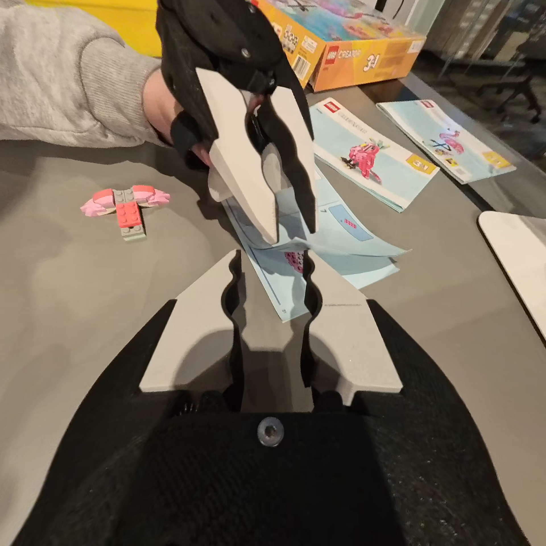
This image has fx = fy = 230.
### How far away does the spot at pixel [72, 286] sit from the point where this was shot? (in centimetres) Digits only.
16.4

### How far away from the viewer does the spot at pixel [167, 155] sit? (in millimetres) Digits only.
249

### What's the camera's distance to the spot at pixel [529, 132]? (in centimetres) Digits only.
225.9

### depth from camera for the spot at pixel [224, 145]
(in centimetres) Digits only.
12.4

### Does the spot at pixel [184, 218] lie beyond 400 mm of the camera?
no

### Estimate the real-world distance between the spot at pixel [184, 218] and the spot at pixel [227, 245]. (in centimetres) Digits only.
4.8

